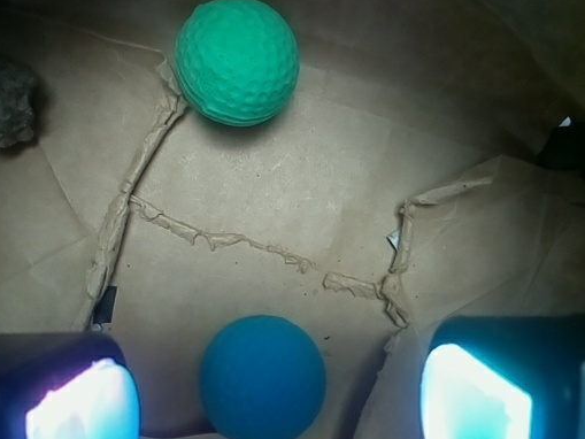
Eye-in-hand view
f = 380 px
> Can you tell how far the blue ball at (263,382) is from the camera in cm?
11.3
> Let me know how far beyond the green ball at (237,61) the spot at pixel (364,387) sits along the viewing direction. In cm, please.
3.6
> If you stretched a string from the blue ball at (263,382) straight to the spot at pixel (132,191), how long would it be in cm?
8.2
